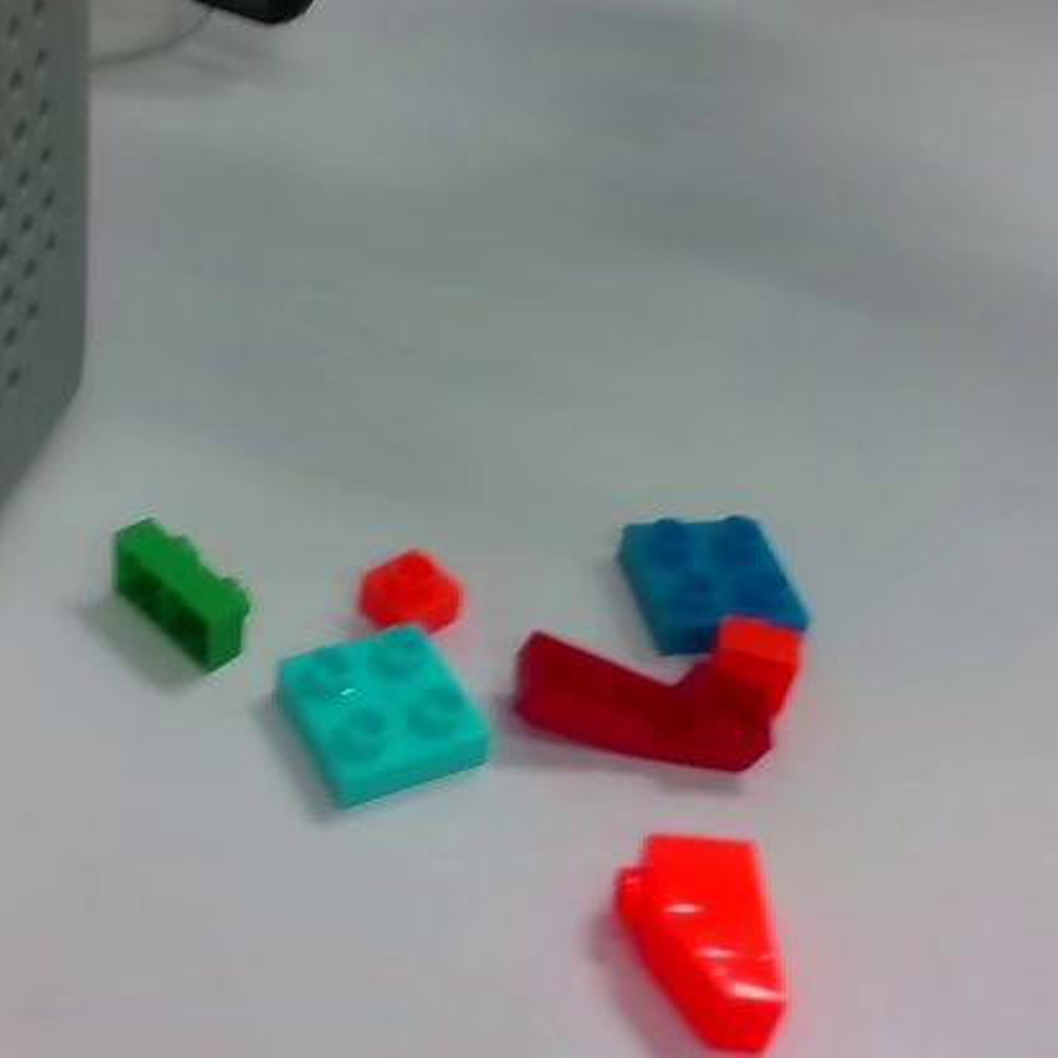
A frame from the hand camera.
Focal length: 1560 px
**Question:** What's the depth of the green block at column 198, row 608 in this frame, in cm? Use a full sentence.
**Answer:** The green block at column 198, row 608 is at a depth of 30.6 cm.

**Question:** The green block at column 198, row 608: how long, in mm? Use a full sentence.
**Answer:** From one end to the other, the green block at column 198, row 608 is roughly 34 mm.

